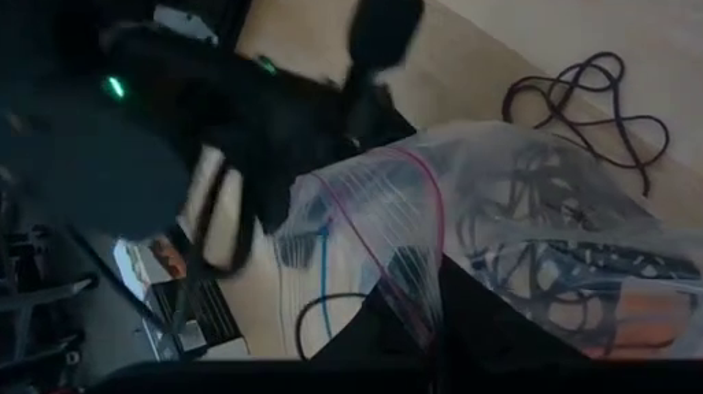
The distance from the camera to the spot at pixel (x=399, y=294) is 79 millimetres.
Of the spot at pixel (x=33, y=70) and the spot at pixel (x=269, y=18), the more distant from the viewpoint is the spot at pixel (x=269, y=18).
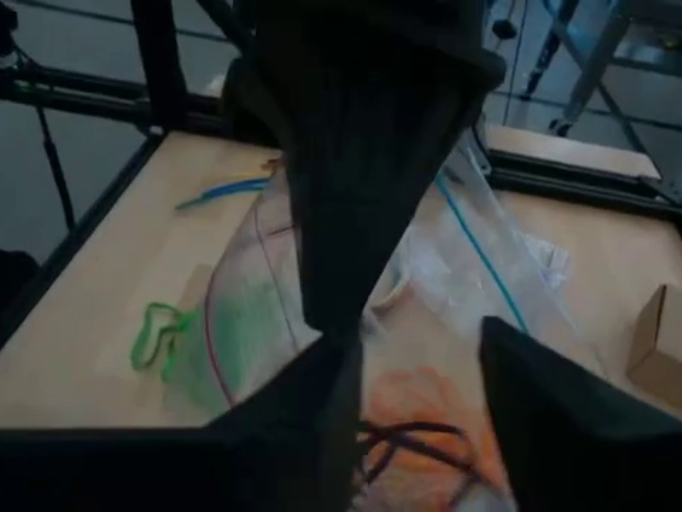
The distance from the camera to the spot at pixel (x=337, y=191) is 118 millimetres.
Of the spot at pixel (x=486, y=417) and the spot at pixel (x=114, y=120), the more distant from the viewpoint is the spot at pixel (x=114, y=120).
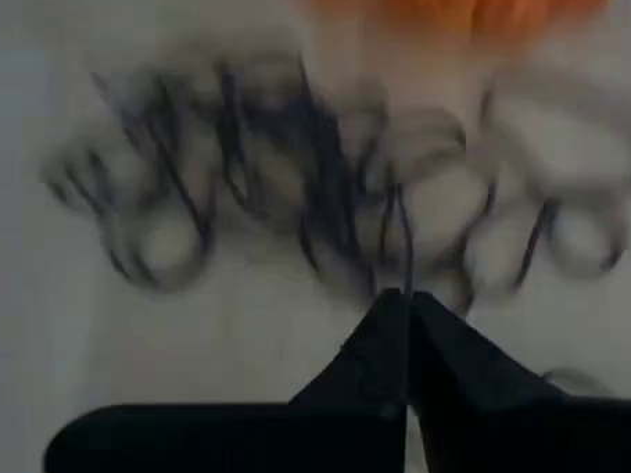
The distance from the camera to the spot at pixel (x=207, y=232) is 164 millimetres.
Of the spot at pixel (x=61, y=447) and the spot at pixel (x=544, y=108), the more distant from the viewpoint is the spot at pixel (x=544, y=108).
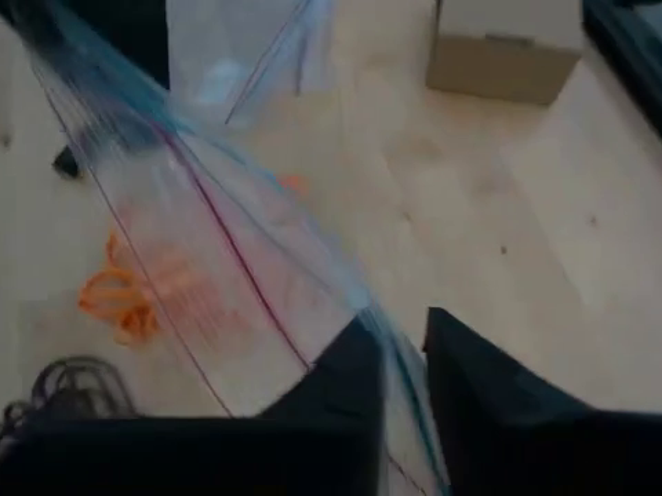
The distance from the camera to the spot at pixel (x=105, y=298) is 282 millimetres.
